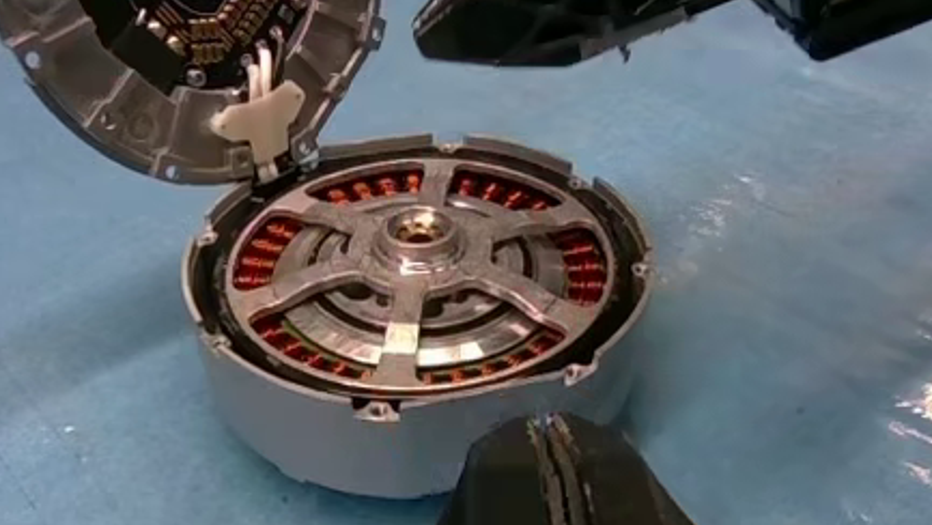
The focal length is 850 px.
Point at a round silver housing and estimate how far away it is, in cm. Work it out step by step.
Position in the image: (425, 293)
Edge pixels: (216, 393), (628, 213)
Apparent size = sqrt((628 - 216)**2 + (393 - 213)**2) = 450 px
Physical size ~ 9.5 cm
Distance from the camera = focal length * physical size / apparent size = 850 * 9.5 / 450 = 17.9 cm
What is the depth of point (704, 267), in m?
0.234
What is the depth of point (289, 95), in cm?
19.6
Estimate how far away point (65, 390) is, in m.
0.193
